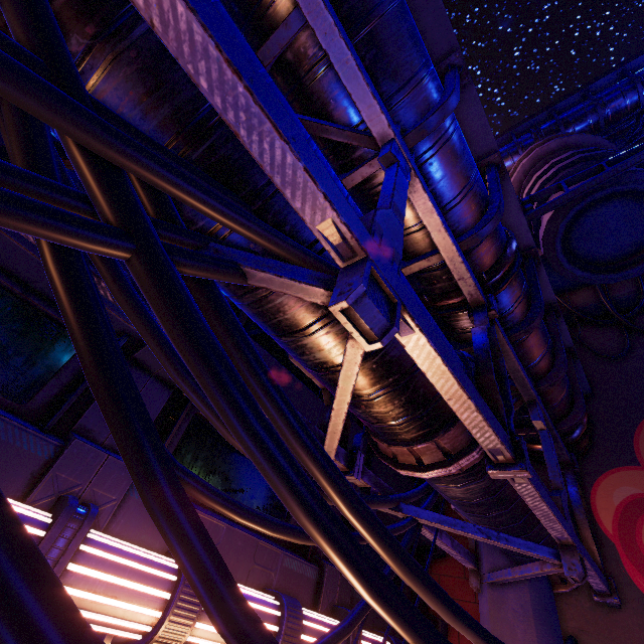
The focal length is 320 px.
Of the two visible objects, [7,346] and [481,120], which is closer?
[7,346]

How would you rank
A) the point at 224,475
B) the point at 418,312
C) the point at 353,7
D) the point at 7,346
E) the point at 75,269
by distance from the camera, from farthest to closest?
1. the point at 224,475
2. the point at 7,346
3. the point at 353,7
4. the point at 418,312
5. the point at 75,269

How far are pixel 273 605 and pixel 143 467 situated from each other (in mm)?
4622

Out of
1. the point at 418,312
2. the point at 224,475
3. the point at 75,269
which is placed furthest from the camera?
the point at 224,475

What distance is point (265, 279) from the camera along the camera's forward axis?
183 cm

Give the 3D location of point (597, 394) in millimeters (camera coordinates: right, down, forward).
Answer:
(7065, 1873, 8266)

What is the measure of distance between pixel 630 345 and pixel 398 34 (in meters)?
9.27

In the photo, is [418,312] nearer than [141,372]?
Yes

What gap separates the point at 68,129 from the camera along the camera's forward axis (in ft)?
3.85

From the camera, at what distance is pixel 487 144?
5.00 m

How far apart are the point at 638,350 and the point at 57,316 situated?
1258 cm

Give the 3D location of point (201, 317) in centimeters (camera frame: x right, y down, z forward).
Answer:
(-56, -2, 150)

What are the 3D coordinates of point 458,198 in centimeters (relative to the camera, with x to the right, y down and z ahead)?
(177, -160, 417)

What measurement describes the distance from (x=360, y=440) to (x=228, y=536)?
2594 mm

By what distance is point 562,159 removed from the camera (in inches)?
373

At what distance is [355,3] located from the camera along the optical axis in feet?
10.1

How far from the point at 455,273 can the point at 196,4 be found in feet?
12.4

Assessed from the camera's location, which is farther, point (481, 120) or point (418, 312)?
point (481, 120)

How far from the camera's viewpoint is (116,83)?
5.42 ft

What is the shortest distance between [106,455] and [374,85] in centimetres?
528

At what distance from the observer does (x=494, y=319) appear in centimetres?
462

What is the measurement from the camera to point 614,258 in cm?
773

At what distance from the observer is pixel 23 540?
104 centimetres
